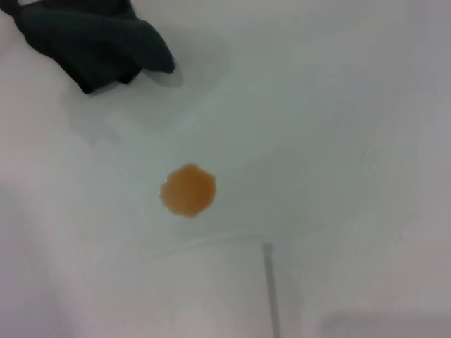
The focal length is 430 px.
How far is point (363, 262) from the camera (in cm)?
29.9
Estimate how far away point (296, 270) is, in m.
0.293
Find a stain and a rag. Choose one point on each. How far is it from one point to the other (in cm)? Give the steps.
Stain: at (188, 191), depth ~ 31.1 cm
Rag: at (92, 39), depth ~ 32.8 cm
Gap across the image ~ 13.7 cm
Depth gap = 32.8 - 31.1 = 1.7 cm
Total distance = sqrt(gap across the image**2 + depth gap**2) = sqrt(13.7**2 + 1.7**2) = 13.8 cm
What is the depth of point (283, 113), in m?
0.342
